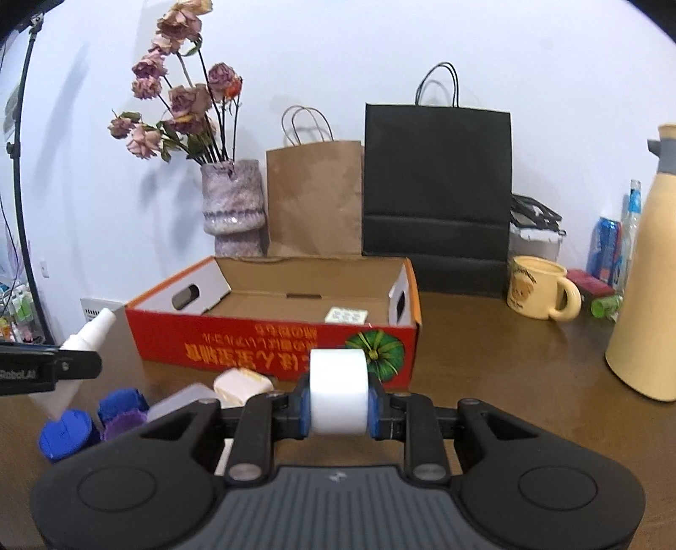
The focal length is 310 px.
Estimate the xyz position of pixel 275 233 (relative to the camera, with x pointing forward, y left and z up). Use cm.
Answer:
(63.5, 13.3, 15.1)

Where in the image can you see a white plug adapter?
[241, 383]

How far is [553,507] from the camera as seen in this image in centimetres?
3.7

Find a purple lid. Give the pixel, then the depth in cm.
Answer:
(122,423), 20.6 cm

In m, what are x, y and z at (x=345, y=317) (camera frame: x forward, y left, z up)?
(0.386, -0.008, -0.014)

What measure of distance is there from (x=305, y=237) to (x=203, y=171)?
0.249 m

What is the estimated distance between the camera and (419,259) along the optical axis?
0.518 m

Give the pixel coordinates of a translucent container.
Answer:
(182,401)

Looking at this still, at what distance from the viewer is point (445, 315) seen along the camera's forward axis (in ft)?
1.447

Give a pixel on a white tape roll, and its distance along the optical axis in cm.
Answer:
(338, 391), 11.7 cm

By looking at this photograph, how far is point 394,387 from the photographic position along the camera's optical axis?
0.940 ft

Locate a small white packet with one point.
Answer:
(346, 315)

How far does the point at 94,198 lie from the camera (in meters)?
0.786

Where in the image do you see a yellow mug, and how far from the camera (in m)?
[540, 293], 0.404 m

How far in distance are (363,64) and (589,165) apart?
515mm

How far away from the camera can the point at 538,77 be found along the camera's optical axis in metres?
0.410

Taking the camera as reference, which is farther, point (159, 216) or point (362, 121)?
point (159, 216)

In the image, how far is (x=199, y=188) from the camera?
2.266 feet

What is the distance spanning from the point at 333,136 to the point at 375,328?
0.482m

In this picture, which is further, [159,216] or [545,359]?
[159,216]

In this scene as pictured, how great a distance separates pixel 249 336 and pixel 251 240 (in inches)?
15.09

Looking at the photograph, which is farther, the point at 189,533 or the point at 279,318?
the point at 279,318

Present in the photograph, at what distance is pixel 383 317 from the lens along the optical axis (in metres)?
0.432
